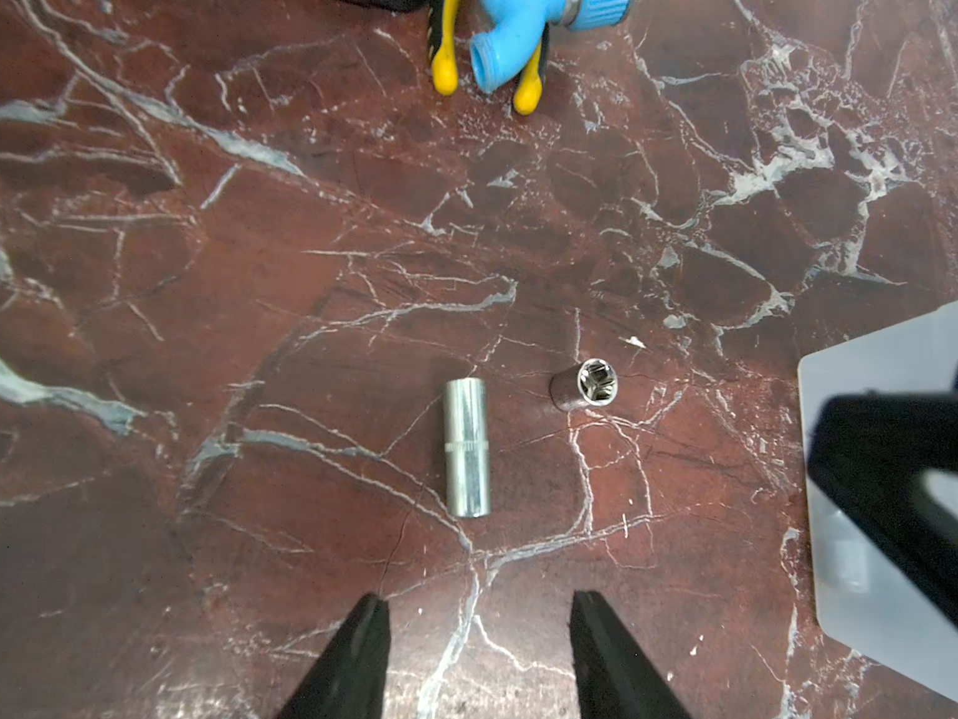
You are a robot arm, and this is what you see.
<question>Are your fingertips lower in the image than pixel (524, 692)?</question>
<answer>no</answer>
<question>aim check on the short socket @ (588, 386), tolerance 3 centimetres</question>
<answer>no</answer>
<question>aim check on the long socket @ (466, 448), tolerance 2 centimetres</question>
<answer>yes</answer>
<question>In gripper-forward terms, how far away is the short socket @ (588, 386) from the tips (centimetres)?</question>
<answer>8.2 centimetres</answer>
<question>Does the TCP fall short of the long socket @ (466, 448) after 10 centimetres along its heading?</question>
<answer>no</answer>
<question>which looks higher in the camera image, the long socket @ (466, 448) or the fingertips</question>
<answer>the long socket @ (466, 448)</answer>
